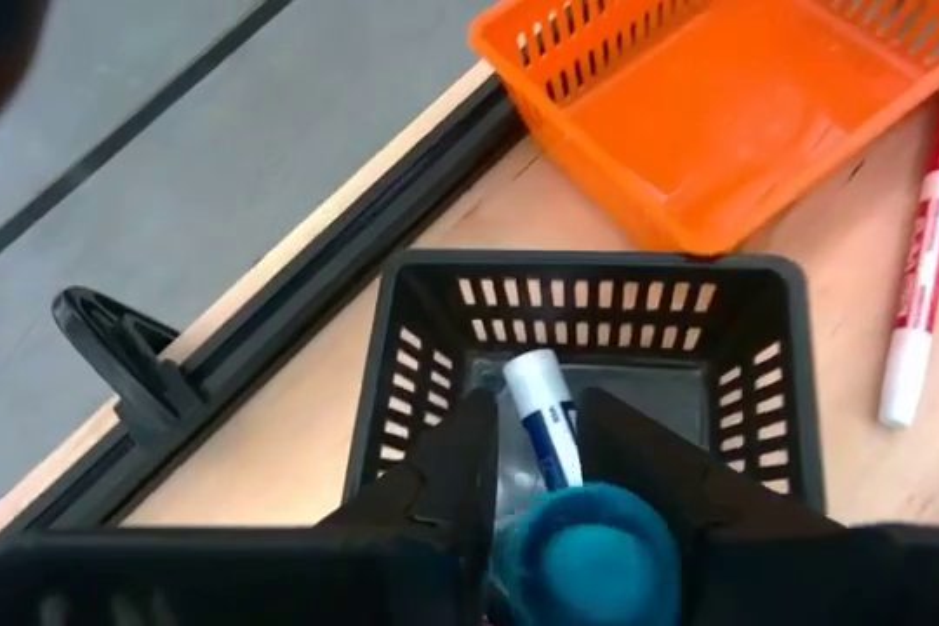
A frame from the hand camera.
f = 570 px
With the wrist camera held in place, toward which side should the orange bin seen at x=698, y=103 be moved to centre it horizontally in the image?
Left.
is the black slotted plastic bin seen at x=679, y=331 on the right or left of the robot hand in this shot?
Right.
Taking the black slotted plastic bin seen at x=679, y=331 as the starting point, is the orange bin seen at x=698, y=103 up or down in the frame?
Up.
